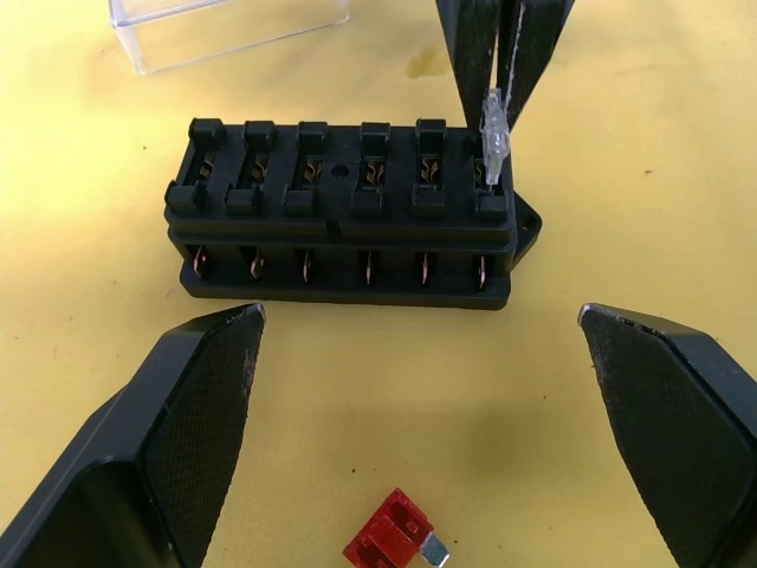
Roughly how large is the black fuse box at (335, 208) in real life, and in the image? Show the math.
True size: about 11.1 cm
Opposite edges: (166, 202), (538, 217)
Size in pixels = sqrt((538 - 166)^2 + (217 - 202)^2) = 372 px
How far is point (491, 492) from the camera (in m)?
0.119
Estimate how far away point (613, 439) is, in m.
0.117
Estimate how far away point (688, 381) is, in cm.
6.7
